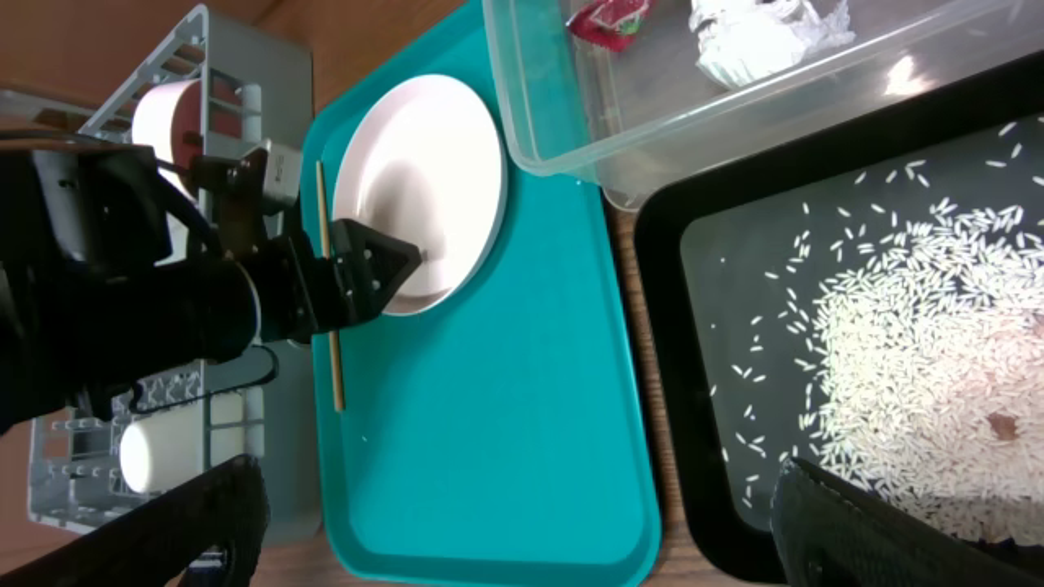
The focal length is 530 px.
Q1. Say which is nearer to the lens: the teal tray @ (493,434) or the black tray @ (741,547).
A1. the black tray

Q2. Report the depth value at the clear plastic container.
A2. 32.3 cm

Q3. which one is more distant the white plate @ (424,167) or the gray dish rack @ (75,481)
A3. the gray dish rack

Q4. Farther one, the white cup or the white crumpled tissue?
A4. the white cup

